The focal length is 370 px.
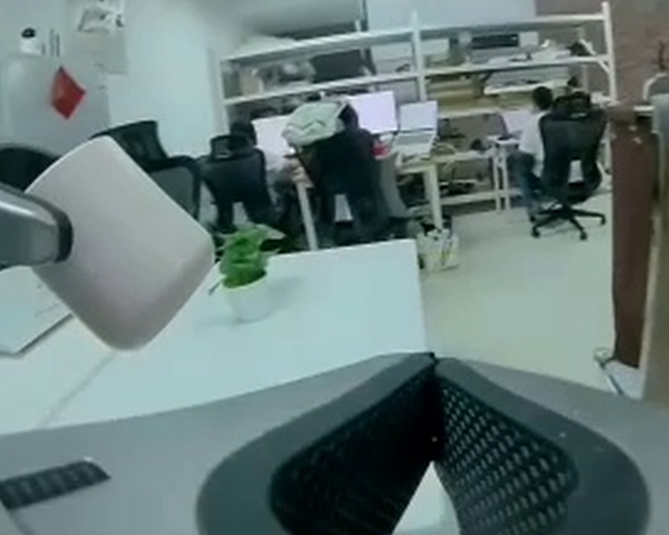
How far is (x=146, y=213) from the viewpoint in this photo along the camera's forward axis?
0.185 metres

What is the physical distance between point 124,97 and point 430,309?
7.037 feet

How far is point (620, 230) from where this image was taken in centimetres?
84.5

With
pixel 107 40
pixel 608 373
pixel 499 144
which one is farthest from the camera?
pixel 499 144

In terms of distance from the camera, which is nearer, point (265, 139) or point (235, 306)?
point (235, 306)

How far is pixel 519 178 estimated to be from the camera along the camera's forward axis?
2681mm

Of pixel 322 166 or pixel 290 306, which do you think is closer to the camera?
pixel 290 306

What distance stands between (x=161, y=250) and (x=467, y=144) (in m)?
3.592

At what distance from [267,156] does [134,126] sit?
163.1cm

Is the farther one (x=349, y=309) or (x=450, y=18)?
(x=450, y=18)

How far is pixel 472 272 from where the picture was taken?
2316 mm

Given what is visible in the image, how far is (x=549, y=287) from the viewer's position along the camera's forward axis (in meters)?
1.926

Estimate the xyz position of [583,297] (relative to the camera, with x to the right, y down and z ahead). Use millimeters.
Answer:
(1313, 220, 1745)

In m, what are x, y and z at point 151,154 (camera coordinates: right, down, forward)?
(-0.613, -0.343, 1.187)

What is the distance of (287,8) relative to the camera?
357.8cm

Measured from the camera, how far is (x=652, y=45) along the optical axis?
3243mm

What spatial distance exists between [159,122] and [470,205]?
282.4 cm

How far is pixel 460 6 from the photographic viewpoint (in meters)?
4.000

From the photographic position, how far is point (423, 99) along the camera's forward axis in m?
2.971

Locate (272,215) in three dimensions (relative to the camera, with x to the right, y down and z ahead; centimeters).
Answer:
(-44.9, -36.2, 273.7)

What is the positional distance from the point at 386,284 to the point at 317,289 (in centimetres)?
15.3

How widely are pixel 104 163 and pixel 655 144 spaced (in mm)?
894

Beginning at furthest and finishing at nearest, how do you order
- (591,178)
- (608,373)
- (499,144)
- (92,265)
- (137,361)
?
(499,144), (591,178), (608,373), (137,361), (92,265)
